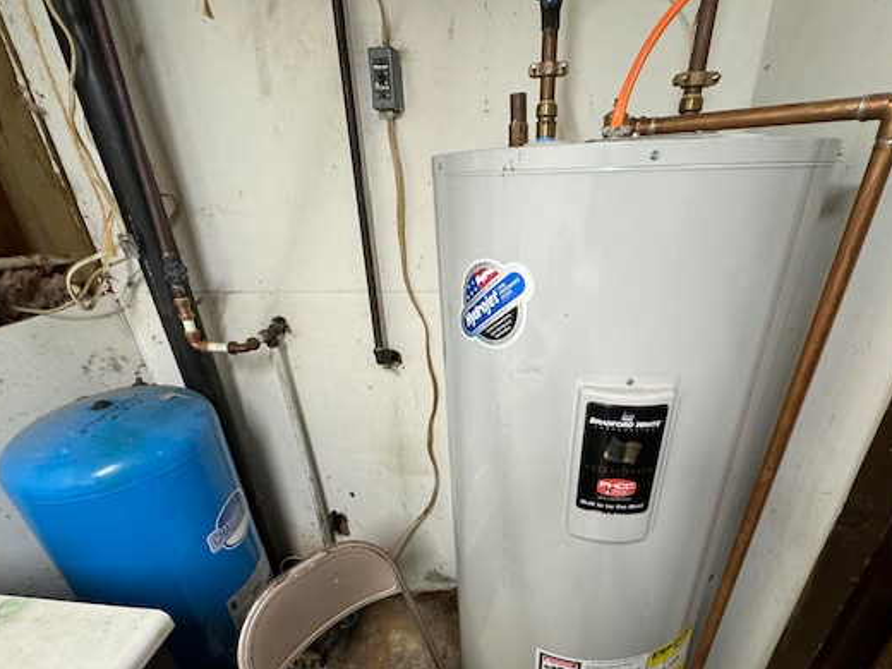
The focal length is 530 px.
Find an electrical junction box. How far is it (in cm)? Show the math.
Pixel: (386, 79)
Opposite edges: (381, 47), (390, 112)
Apparent size = sqrt((390 - 381)**2 + (112 - 47)**2) = 66 px
Real size ~ 11.4 cm
Distance = focal length * real size / apparent size = 530 * 11.4 / 66 = 91.5 cm
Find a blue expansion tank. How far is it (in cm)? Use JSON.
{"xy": [146, 517], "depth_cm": 90.7}
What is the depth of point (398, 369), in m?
1.219
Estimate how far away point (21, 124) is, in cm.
102.5
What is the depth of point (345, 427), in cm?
133.2
